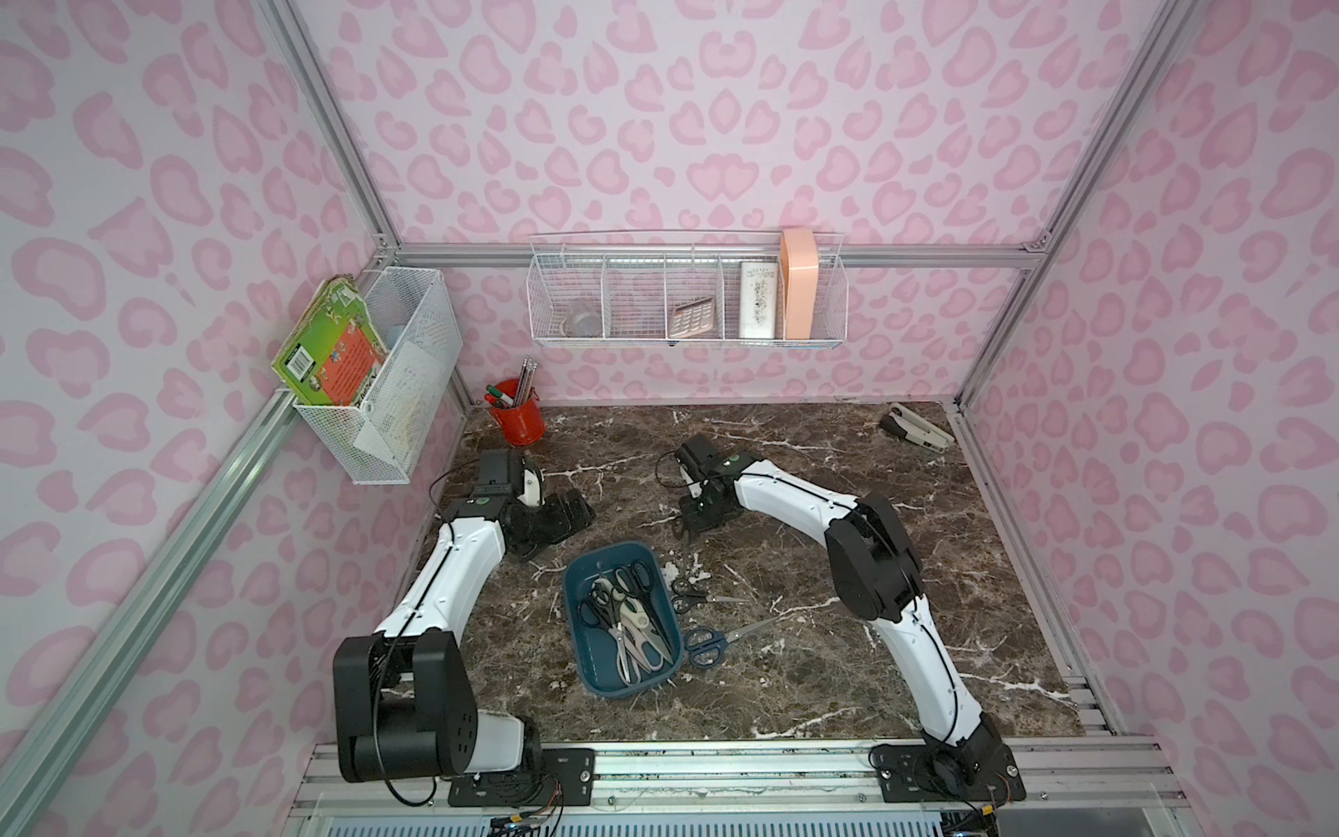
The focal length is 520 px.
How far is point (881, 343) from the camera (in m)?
1.157
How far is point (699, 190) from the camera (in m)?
0.915
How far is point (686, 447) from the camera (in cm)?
84.3
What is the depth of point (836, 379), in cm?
123.1
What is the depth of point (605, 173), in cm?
88.8
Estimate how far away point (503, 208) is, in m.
0.928
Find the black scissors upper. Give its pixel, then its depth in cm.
(635, 579), 92.9 cm
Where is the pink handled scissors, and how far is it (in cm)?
(649, 655), 85.7 cm
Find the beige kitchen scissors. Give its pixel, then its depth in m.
(627, 605), 0.900 m
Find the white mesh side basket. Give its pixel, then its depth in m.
(381, 436), 0.734 m
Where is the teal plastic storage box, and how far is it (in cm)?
(585, 563), 91.4 cm
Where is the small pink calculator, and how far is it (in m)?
(698, 315), 0.965 m
